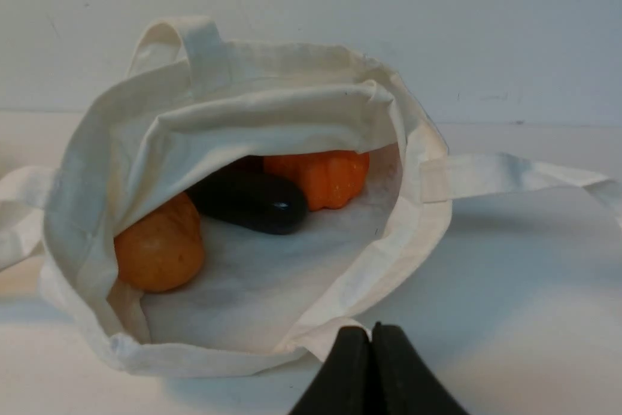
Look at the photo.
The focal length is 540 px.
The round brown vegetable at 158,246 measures 5.8 cm across.
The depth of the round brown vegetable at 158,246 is 32.3 cm.
